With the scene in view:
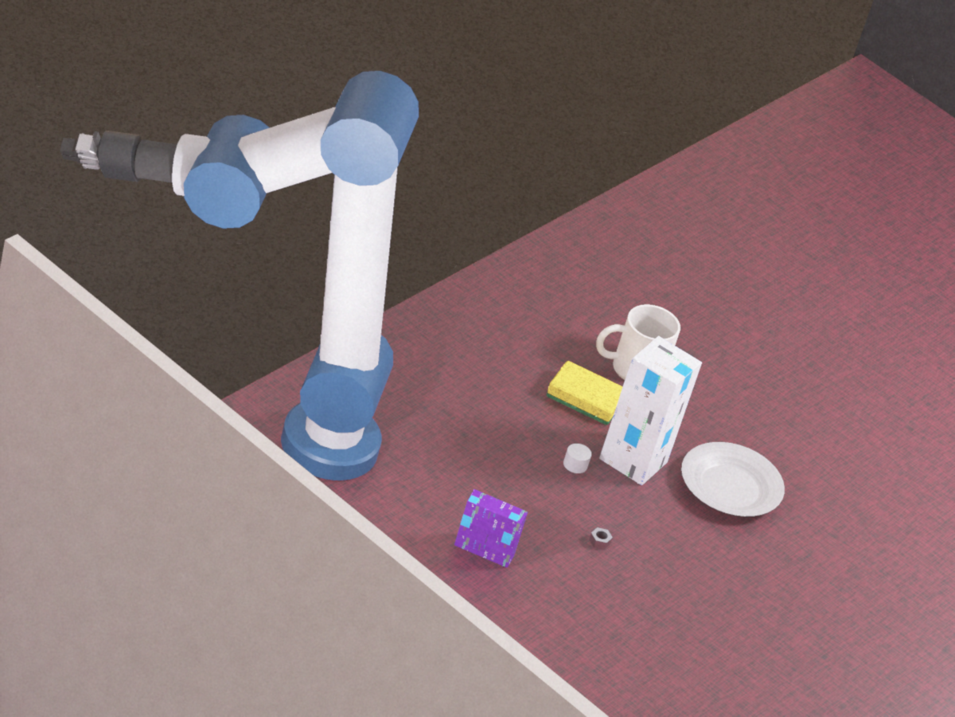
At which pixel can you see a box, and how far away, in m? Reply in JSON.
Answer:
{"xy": [490, 528], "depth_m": 4.559}

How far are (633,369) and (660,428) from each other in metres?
0.092

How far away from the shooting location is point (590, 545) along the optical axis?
4.658 metres

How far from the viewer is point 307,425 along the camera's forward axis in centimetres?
464.7

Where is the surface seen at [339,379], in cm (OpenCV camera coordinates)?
(-18.2, 2.8, 453.9)

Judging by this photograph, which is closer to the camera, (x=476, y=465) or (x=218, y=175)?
(x=218, y=175)

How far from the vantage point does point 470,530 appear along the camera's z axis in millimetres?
4573

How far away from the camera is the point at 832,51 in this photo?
7278mm

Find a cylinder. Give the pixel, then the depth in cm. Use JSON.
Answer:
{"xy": [577, 458], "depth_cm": 474.8}

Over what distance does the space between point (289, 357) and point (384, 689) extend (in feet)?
7.446

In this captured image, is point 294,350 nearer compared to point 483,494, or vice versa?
point 483,494

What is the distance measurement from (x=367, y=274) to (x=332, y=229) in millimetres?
75

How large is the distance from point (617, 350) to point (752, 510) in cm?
33.6

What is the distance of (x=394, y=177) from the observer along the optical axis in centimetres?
438.2

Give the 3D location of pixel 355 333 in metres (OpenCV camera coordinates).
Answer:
(-0.160, -0.033, 4.509)

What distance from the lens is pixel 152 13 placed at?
6.849m

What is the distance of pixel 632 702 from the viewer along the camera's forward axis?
14.604ft

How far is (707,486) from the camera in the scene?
188.76 inches

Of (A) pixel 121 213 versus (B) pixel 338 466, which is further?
(A) pixel 121 213
